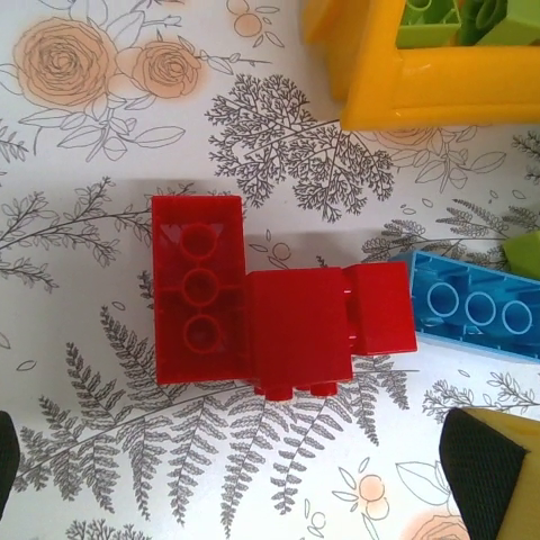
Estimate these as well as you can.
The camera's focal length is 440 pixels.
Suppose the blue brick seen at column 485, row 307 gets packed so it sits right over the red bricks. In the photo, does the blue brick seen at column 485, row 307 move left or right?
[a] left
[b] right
a
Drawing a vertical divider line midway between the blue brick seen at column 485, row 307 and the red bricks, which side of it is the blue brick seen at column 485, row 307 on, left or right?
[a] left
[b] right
b
